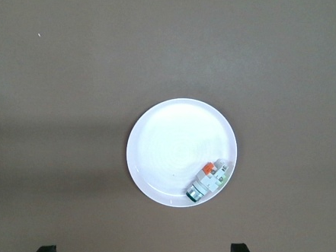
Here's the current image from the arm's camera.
Operator: How far does the camera sit from the point at (52,49)?
A) 0.271 m
B) 0.154 m
C) 0.830 m
D) 0.474 m
Robot: D
Operator: How far does the camera sit from the point at (119,108)?
A) 0.491 m
B) 0.691 m
Robot: A
Operator: How far does the camera sit from the pale plate at (169,142)?
A) 0.789 m
B) 0.199 m
C) 0.315 m
D) 0.499 m
Robot: D
Operator: How far does the camera sit from the point at (25,202)?
A) 0.138 m
B) 0.261 m
C) 0.497 m
Robot: C
Operator: How far does the camera sit from the point at (313,219)?
A) 0.326 m
B) 0.198 m
C) 0.881 m
D) 0.535 m
Robot: D
Operator: How far does the camera sit from the point at (196,2)?
A) 0.481 m
B) 0.704 m
Robot: A
Operator: Tell me the distance from the viewpoint to the point at (98,118).
A) 0.491 m
B) 0.205 m
C) 0.317 m
D) 0.760 m
Robot: A
